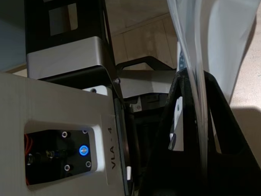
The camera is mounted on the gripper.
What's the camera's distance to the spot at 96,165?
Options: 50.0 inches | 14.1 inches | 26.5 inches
14.1 inches
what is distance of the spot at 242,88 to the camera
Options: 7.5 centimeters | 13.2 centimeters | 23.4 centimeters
23.4 centimeters
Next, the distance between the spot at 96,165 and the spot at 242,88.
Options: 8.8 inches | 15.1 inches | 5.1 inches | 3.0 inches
8.8 inches
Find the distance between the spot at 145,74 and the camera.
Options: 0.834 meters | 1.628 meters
0.834 meters
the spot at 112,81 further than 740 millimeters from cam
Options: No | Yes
No
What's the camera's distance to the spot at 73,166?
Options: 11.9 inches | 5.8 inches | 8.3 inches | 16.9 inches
16.9 inches
